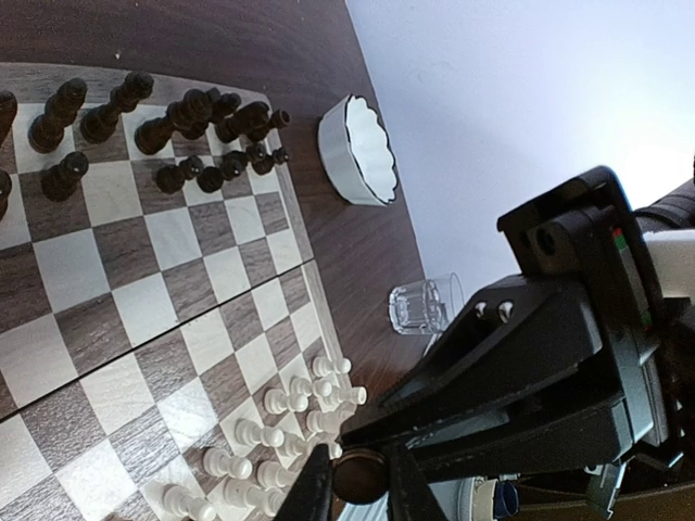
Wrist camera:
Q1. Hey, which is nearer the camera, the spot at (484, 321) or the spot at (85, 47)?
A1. spot at (484, 321)

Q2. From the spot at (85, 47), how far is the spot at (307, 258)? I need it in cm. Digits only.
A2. 22

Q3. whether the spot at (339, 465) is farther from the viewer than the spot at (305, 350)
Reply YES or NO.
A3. NO

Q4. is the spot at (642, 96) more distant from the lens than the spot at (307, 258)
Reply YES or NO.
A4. YES

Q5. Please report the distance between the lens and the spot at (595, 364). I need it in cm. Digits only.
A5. 8

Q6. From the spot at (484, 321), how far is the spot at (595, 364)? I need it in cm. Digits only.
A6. 4

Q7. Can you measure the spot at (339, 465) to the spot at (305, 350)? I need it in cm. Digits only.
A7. 18

